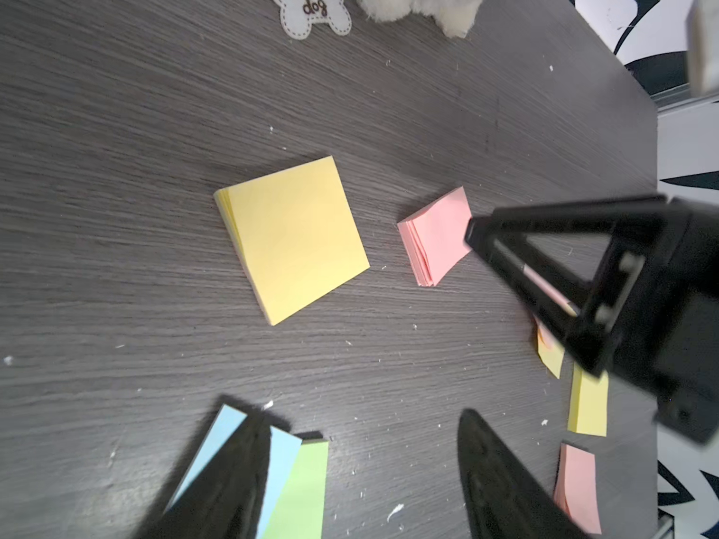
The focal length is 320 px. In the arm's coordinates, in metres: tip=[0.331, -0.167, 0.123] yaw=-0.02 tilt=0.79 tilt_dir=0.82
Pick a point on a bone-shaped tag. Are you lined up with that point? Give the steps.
Bone-shaped tag: pixel (311, 8)
Spot straight below the gripper: (253, 359)
Offset right in the picture ≈ 0.028 m
Offset up in the picture ≈ 0.207 m
Picture right, in the arm's axes = (cos(yaw), sin(yaw)) = (cos(-0.02), sin(-0.02)) = (1.000, -0.020)
Picture up, in the arm's axes = (-sin(yaw), cos(yaw)) = (0.020, 1.000)
Move = offset right · picture right + offset up · picture up = 0.028 · (1.000, -0.020) + 0.207 · (0.020, 1.000) = (0.032, 0.206) m
New position = tip + move = (0.331, -0.167) + (0.032, 0.206) = (0.363, 0.039) m
Length of the move = √(0.032² + 0.206²) = 0.208 m
Lined up (within 0.02 m)? 0.208 ≥ 0.02, so no
